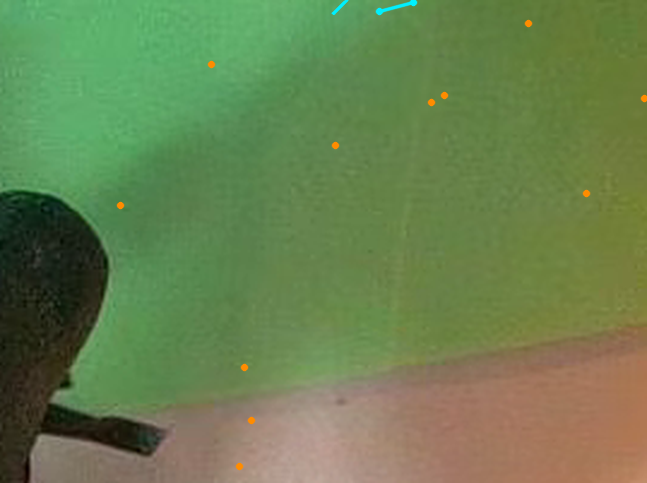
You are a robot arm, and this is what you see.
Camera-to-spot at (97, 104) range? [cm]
Around 32.0 cm
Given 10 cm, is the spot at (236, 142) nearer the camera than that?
No
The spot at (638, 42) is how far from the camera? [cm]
Around 36.9 cm
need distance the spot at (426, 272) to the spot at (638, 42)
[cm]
Around 12.5 cm
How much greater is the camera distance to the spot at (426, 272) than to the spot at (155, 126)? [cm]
Around 8.2 cm
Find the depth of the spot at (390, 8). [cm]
Around 32.8 cm
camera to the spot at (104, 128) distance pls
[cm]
Around 32.6 cm
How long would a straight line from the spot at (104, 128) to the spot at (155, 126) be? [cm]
Around 1.7 cm
